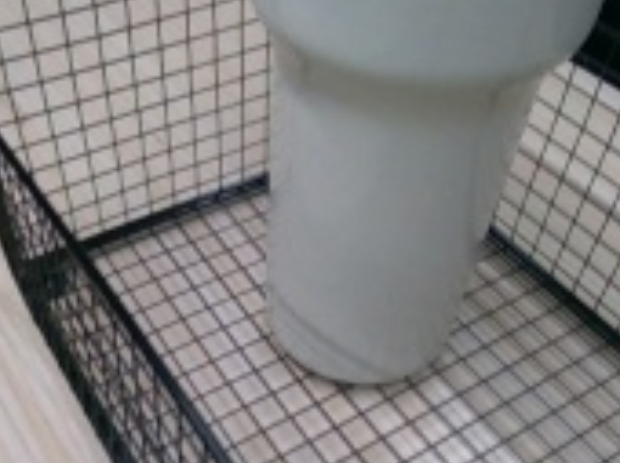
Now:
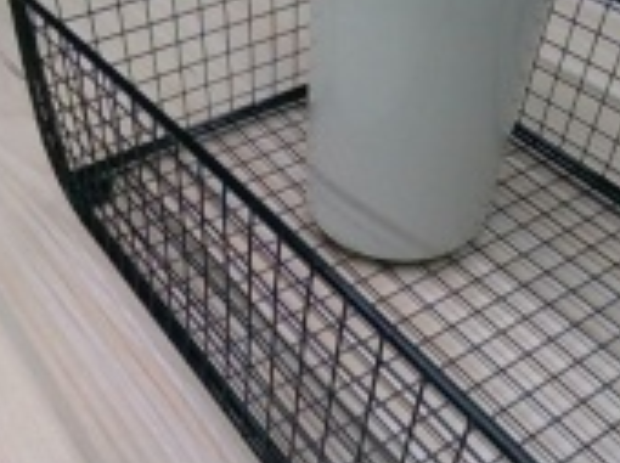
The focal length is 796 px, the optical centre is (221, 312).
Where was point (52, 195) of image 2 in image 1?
[7, 285]
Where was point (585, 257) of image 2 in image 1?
[549, 384]
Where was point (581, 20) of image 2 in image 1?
[566, 110]
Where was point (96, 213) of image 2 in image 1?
[49, 309]
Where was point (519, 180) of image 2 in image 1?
[487, 291]
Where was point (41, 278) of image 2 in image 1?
out of view
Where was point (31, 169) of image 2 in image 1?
out of view
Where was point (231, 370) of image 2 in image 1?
out of view
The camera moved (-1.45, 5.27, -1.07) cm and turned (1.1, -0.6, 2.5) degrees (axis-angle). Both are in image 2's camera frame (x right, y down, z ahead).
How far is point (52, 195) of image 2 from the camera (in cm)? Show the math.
Same point in image 1: (7, 285)
Lens distortion: small
With the camera's turn undone = (7, 285) rotated by (-1.1, 0.6, -2.5) degrees = (15, 309)
Shift in y = 309 - 195 = 114 px
Pixels from centre = 309 - 312 = -3 px
Depth = (focal length × move down - pixels from centre × move ahead) / shift = (796 × 5.27 - (-3) × (-1.07)) / 114 = (4194.92 - 3.21) / 114 = 4191.71 / 114 = 36.8 cm
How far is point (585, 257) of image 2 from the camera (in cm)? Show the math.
Same point in image 1: (549, 384)
Lens distortion: small
With the camera's turn undone = (549, 384) rotated by (-1.1, 0.6, -2.5) degrees = (563, 385)
Shift in y = 385 - 257 = 128 px
Pixels from centre = 385 - 312 = 73 px
Depth = (focal length × move down - pixels from centre × move ahead) / shift = (796 × 5.27 - 73 × (-1.07)) / 128 = (4194.92 - (-78.11)) / 128 = 4273.03 / 128 = 33.4 cm
